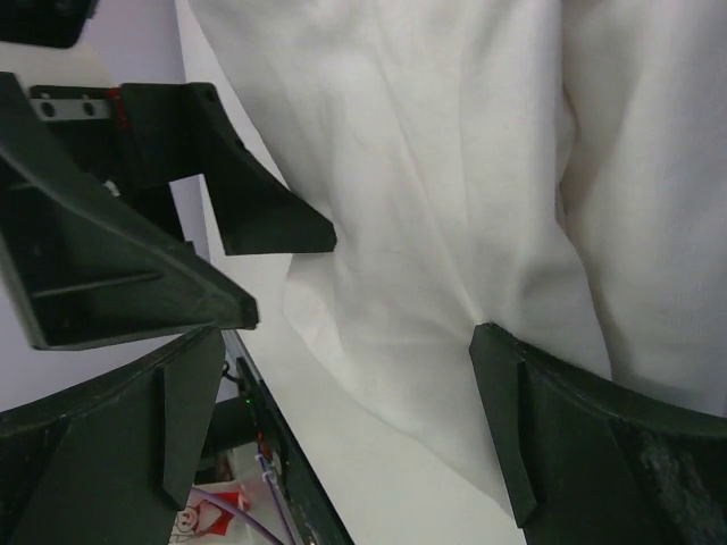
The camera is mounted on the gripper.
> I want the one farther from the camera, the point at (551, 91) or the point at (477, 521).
the point at (477, 521)
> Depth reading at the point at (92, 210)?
15.2 cm
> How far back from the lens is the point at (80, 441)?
7.3 cm
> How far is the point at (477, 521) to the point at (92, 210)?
19.3 cm
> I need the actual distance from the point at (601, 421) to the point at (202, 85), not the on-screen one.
25.8 cm
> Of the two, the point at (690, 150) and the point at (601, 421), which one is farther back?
the point at (690, 150)
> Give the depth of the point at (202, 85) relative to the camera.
25.0 cm
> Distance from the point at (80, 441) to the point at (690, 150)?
12.7 cm
